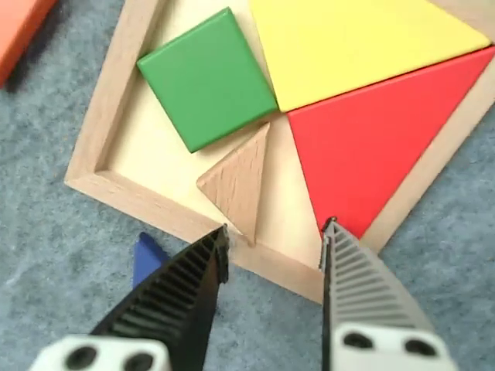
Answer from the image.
the green square at (x=206, y=80) aperture needed (inches) = 1.4
closer: the square wooden tray at (x=131, y=162) or the large yellow triangle at (x=329, y=48) = large yellow triangle
est. distance the square wooden tray at (x=131, y=162) to the large red triangle at (x=361, y=138) (inches) = 3.4
